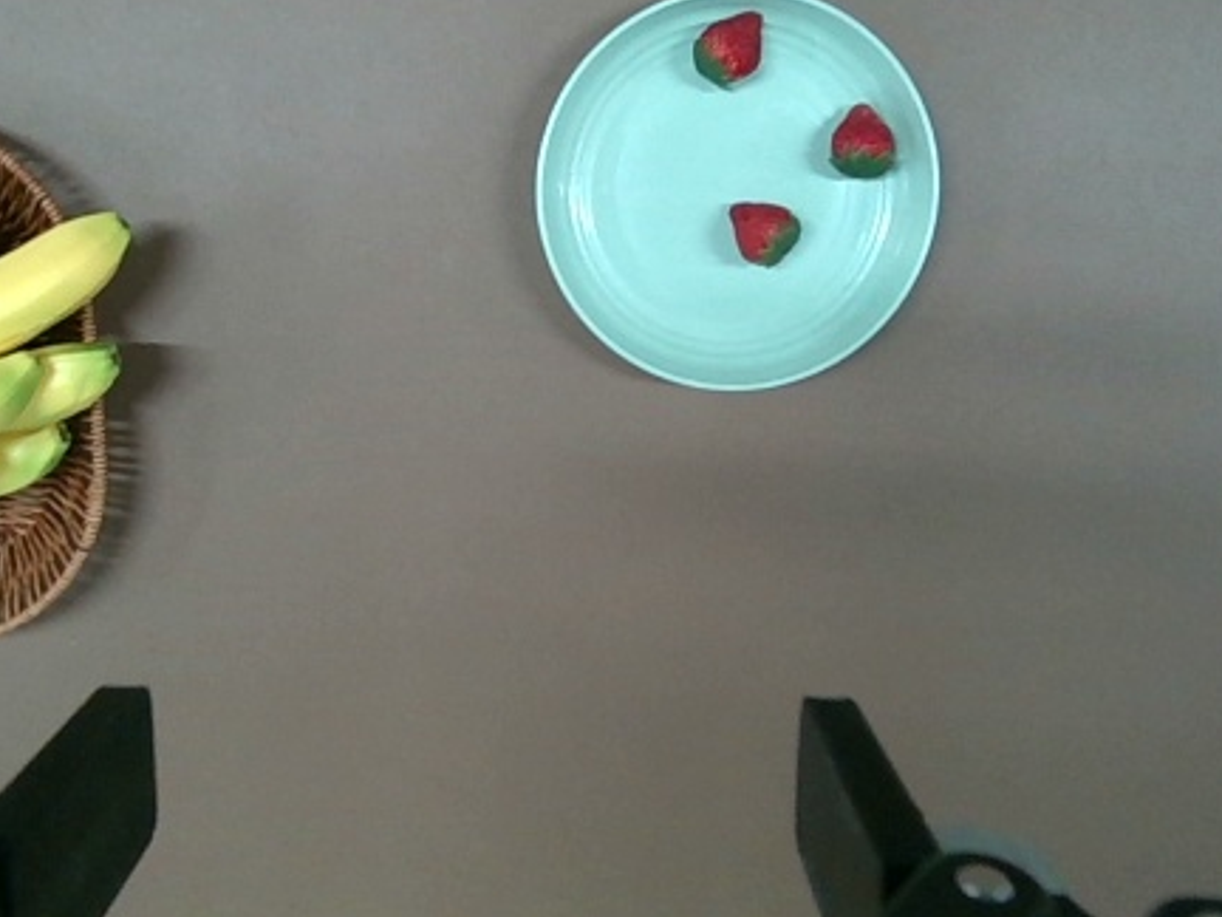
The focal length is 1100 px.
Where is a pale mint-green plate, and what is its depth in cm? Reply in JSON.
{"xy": [646, 154], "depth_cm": 55.9}
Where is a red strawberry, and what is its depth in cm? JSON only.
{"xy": [728, 49], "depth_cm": 52.6}
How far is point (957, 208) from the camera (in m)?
0.565
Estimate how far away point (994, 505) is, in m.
0.587
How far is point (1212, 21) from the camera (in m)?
0.551
